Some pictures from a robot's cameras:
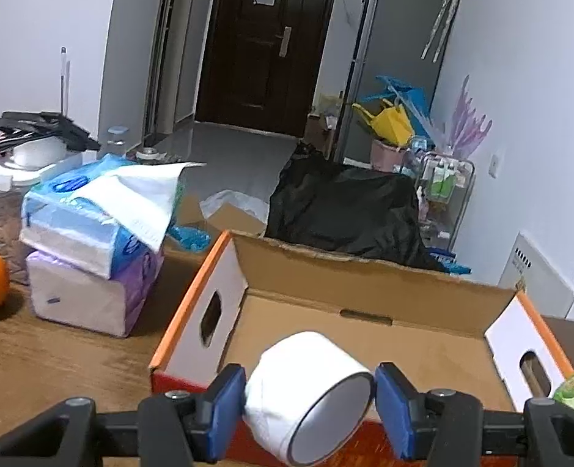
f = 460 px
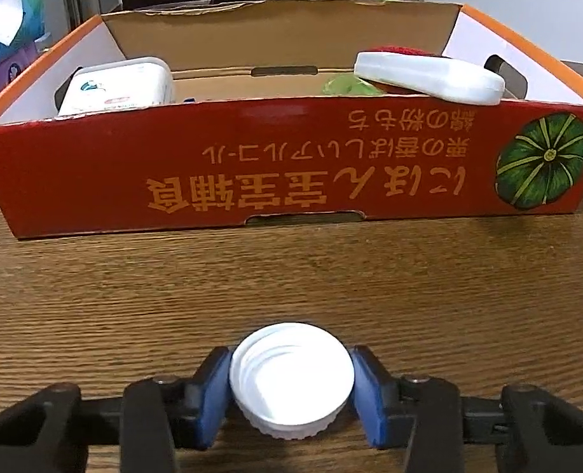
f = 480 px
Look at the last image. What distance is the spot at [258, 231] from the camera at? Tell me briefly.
About 232 mm from the camera.
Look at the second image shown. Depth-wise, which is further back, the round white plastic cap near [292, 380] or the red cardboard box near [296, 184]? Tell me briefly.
The red cardboard box, it's more distant.
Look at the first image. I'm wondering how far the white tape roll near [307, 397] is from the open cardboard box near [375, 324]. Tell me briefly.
The distance is about 362 mm.
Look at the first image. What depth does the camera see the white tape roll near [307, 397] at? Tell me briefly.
Its depth is about 128 mm.
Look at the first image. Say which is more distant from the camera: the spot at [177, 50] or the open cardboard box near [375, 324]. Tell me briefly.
the spot at [177, 50]
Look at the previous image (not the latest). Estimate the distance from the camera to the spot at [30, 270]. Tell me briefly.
359 mm from the camera.
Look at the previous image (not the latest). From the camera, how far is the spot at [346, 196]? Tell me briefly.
Its depth is about 1494 mm.
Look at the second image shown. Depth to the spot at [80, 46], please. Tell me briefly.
312 mm, roughly.
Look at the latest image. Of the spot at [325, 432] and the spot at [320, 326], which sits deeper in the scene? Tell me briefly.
It would be the spot at [320, 326].
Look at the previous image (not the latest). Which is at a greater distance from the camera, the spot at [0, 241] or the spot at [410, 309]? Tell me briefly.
The spot at [410, 309] is the farther one.
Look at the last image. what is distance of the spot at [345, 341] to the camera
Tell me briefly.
That's 180 mm.
